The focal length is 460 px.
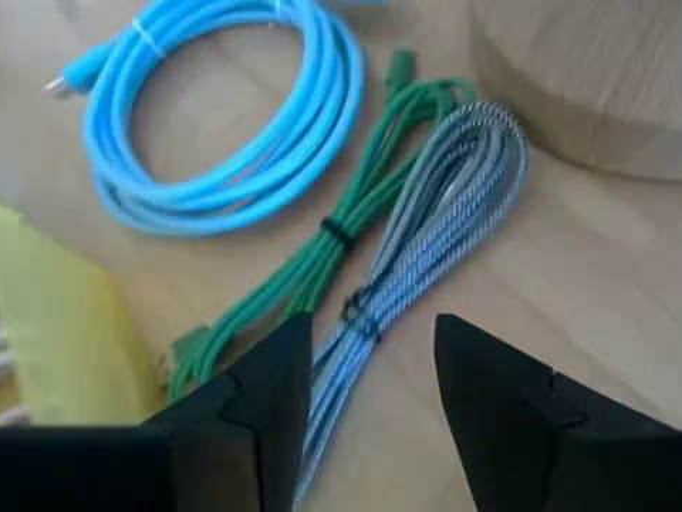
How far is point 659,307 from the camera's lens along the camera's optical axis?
146 millimetres

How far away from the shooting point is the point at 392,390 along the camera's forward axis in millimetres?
163

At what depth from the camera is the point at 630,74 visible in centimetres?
13.8

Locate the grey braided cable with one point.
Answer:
(429, 242)

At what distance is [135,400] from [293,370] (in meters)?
0.120

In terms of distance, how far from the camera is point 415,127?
190 mm

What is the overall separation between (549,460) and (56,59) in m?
0.334

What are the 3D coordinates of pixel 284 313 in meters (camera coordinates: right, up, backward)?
(-0.021, -0.022, -0.178)

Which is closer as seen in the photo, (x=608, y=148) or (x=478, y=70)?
(x=608, y=148)

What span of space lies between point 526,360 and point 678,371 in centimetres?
9.1

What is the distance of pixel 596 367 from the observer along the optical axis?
14.6 cm

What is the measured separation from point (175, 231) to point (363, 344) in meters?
0.100

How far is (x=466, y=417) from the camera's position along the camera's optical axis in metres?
0.088

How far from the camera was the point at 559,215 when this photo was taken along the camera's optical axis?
16.3 centimetres

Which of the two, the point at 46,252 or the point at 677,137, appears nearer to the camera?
the point at 677,137

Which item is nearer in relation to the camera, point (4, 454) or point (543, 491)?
point (4, 454)

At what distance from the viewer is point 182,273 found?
8.06 inches

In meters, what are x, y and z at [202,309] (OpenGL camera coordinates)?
(-0.059, -0.022, -0.196)
